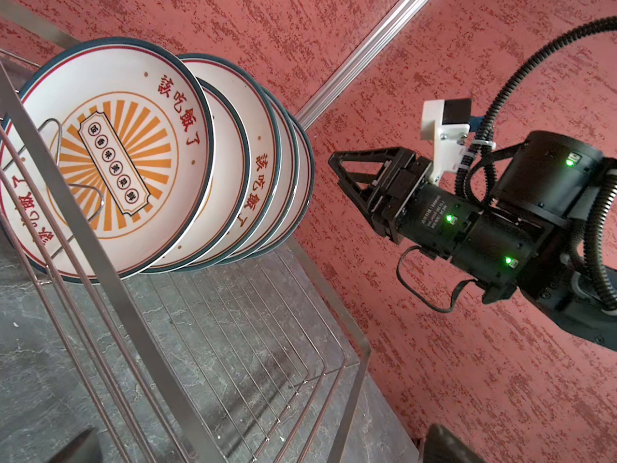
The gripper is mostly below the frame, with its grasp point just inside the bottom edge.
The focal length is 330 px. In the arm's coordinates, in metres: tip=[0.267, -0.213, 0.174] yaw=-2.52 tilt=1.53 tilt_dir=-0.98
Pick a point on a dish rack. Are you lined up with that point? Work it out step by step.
Dish rack: at (238, 400)
Going straight down, the gripper lands: below the image
Error right in the image ≈ 0.126 m
Error up in the image ≈ 0.176 m
Image right, in the arm's axes = (cos(yaw), sin(yaw)) = (cos(-2.52), sin(-2.52)) = (-0.813, -0.582)
Image up, in the arm's axes = (-sin(yaw), cos(yaw)) = (0.582, -0.813)
Move = error right × image right + error up × image up = 0.126 × (-0.813, -0.582) + 0.176 × (0.582, -0.813) = (0.000, -0.216) m
New position = tip + move = (0.267, -0.213) + (0.000, -0.216) = (0.267, -0.429) m
Distance to move = √(0.000² + (-0.216)²) = 0.216 m
Lined up (within 0.02 m)? 0.216 ≥ 0.02, so no
